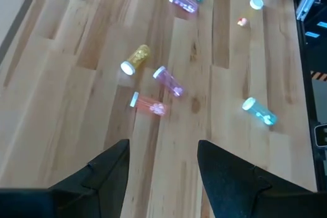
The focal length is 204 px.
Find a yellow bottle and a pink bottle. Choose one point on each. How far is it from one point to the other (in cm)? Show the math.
Yellow bottle: pixel (134, 59), depth ≈ 38.7 cm
Pink bottle: pixel (168, 81), depth ≈ 38.8 cm
Offset in the image plane ≈ 7.6 cm
Depth offset = 38.8 - 38.7 = 0.1 cm
Straight-line distance = √(offset in the image plane² + depth offset²) = √(7.6² + 0.1²) = 7.6 cm
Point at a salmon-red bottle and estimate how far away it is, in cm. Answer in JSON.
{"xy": [148, 104], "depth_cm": 37.0}
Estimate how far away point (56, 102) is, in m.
0.343
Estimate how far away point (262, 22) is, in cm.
48.8
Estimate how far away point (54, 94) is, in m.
0.347
